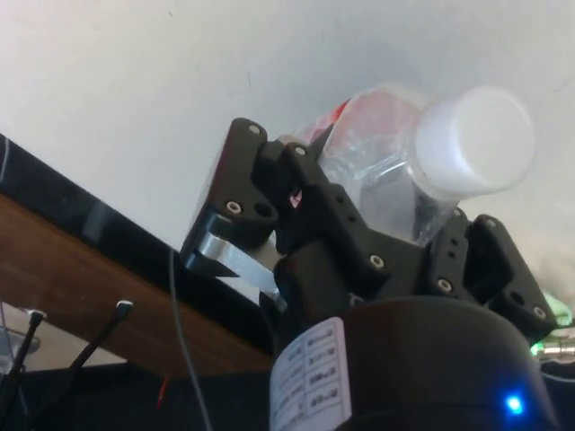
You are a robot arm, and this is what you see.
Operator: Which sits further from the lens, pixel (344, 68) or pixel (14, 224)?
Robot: pixel (14, 224)
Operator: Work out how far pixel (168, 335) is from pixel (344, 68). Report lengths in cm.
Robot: around 87.3 cm
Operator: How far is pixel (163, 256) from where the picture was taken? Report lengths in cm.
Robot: around 89.2 cm
